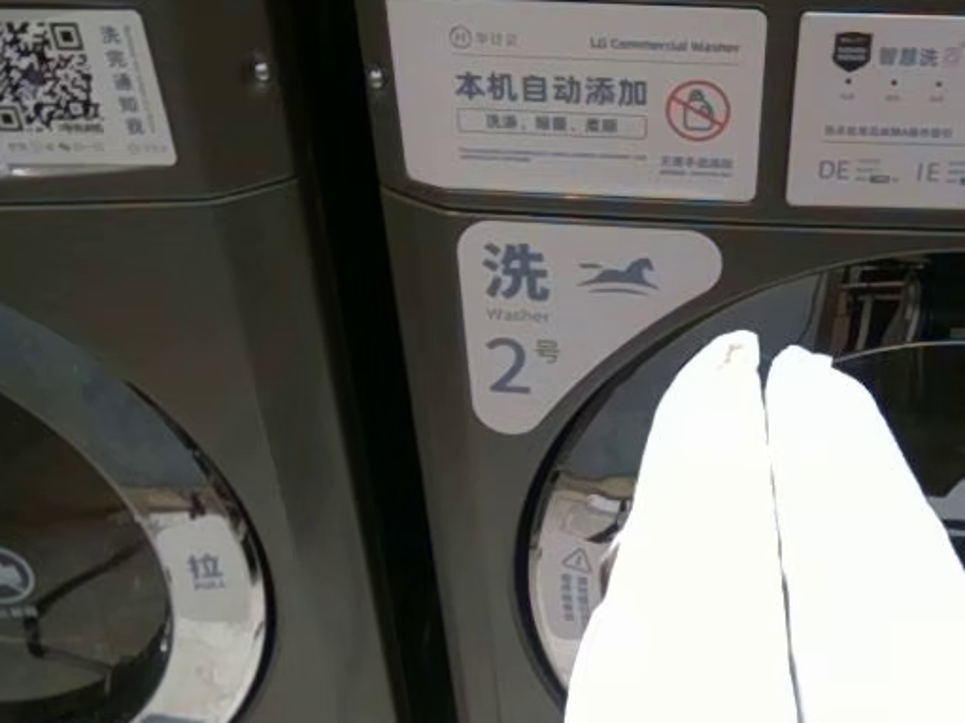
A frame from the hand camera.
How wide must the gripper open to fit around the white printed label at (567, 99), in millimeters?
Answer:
99 millimeters.
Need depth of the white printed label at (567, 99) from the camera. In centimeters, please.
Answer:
63.9 centimeters.
